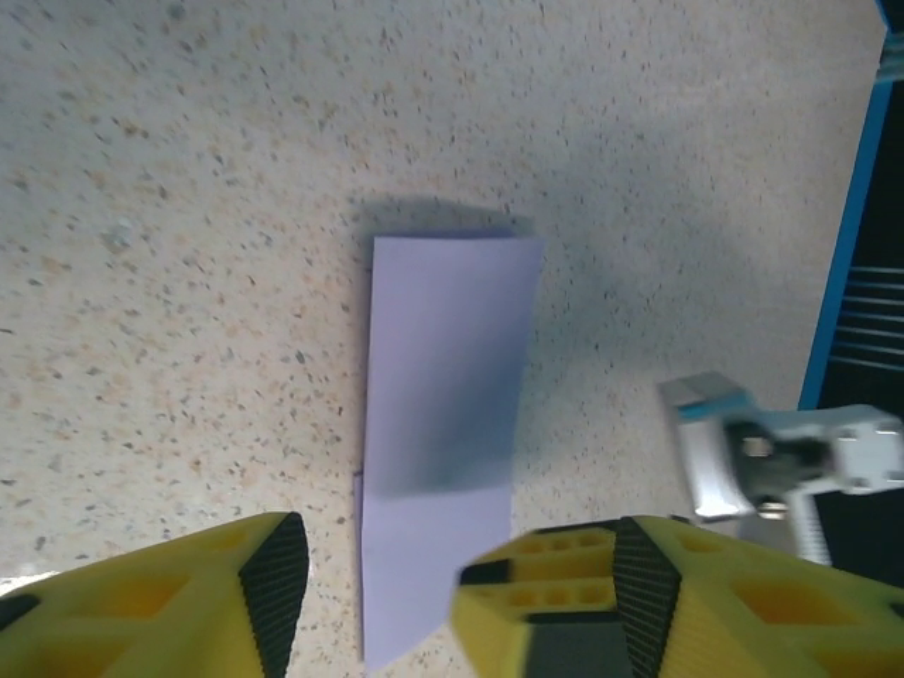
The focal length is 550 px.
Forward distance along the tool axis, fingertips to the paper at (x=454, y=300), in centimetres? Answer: 16.7
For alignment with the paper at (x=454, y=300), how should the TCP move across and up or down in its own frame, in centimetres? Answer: left: 0.3, then down: 2.7
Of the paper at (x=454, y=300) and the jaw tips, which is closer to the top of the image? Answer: The paper at (x=454, y=300)
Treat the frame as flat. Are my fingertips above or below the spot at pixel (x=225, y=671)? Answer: Above
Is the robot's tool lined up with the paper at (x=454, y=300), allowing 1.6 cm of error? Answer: No
